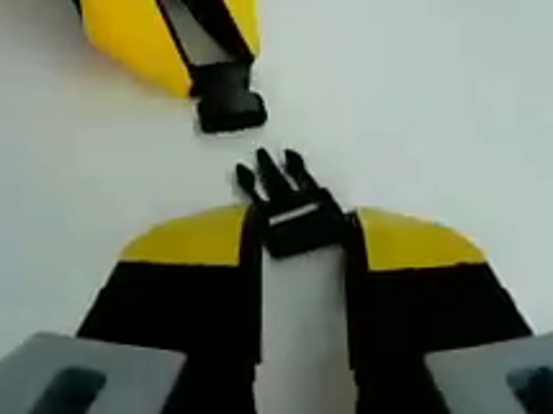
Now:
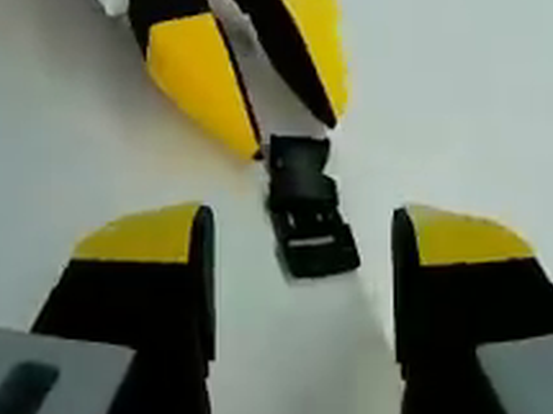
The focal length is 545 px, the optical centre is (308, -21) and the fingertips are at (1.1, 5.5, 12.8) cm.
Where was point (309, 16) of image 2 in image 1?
out of view
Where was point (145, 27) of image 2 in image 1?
out of view
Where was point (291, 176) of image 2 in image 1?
[219, 97]
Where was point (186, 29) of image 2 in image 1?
out of view
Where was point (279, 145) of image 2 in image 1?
[201, 73]
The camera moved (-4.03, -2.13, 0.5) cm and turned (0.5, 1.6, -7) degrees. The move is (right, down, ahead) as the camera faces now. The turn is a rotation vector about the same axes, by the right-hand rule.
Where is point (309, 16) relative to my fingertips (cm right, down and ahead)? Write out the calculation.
Same point in image 1: out of view, so can't triangulate
Depth ≈ 19.0 cm
Right of the camera = (x - centre x) * depth / focal length = (309 - 308) * 19.0 / 545 = 0.0 cm
Down from the camera = (y - centre y) * depth / focal length = (16 - (-21)) * 19.0 / 545 = 1.3 cm
From the fingertips = (right, down, depth) - fingertips = (0.0, 1.3, 19.0) - (1.1, 5.5, 12.8) = (-1.1, -4.2, 6.2) cm
Is that point where the fingertips would close? no
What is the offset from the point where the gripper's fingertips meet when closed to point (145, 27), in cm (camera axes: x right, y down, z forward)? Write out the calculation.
Same point in image 1: out of view, so can't triangulate
Depth ≈ 16.3 cm
Right of the camera ≈ -5.1 cm
Down from the camera ≈ 1.5 cm
From the fingertips = (right, down, depth) - fingertips = (-5.1, 1.5, 16.3) - (1.1, 5.5, 12.8) = (-6.2, -4.0, 3.5) cm
Is that point where the fingertips would close? no
